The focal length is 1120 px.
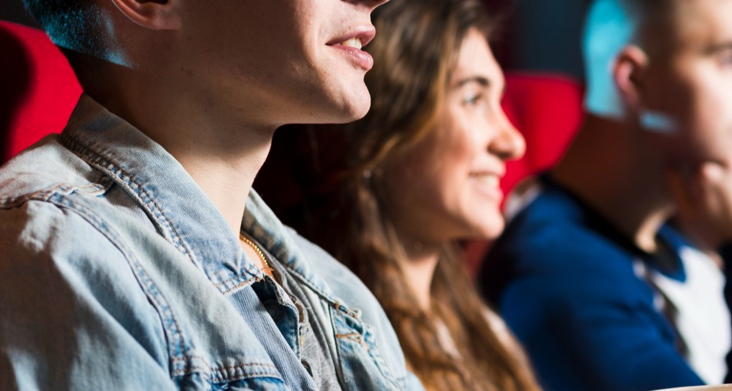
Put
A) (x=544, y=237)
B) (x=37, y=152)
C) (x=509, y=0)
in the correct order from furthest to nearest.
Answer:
(x=509, y=0) > (x=544, y=237) > (x=37, y=152)

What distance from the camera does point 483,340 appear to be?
1343 millimetres

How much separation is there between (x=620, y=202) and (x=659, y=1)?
292 mm

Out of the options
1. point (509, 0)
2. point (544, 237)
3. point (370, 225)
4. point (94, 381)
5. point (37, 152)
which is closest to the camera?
point (94, 381)

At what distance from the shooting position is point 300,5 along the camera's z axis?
32.2 inches

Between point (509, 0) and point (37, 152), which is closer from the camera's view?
point (37, 152)

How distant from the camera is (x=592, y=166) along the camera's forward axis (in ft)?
5.28

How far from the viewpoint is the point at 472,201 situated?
126 centimetres

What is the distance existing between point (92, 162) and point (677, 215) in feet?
4.24

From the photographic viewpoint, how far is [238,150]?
2.81ft

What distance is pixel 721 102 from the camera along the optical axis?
1.55 m

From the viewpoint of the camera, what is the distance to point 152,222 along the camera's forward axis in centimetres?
77

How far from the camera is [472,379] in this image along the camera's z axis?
1.25 metres

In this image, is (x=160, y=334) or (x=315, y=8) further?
(x=315, y=8)

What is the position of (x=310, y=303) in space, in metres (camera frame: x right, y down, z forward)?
(-0.04, 0.09, 0.89)

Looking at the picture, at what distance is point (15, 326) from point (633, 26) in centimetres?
118

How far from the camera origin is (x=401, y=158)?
4.13ft

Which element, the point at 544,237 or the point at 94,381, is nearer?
the point at 94,381

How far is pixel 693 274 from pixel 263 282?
1.08 metres

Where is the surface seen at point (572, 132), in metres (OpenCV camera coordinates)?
(0.36, -0.11, 1.95)

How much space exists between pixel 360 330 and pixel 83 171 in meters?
0.27

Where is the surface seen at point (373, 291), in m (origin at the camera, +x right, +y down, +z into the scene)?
(0.01, 0.10, 1.22)

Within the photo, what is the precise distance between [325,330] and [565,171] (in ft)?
2.67
